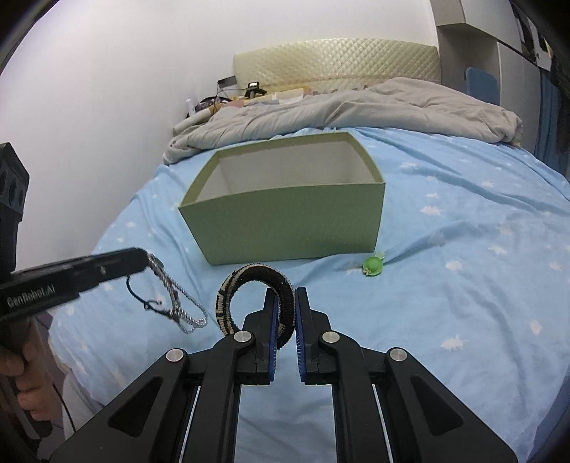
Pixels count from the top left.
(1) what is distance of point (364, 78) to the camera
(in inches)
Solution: Approximately 50.4in.
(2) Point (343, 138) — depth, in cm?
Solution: Point (343, 138) sits about 33.2cm away.
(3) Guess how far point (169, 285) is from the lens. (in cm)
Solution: I'd say 14.6cm.
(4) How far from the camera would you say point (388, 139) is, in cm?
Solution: About 52.9cm from the camera.
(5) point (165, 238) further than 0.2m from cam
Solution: yep
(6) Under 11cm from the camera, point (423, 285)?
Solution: nope
